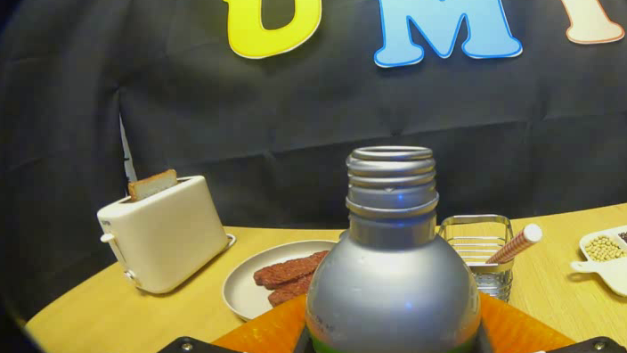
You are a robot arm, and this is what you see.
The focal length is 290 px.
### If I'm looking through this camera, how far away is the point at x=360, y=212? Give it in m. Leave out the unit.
0.09

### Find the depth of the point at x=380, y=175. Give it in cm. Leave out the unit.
8

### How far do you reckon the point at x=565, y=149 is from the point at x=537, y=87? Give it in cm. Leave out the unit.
16

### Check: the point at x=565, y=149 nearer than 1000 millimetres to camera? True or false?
True

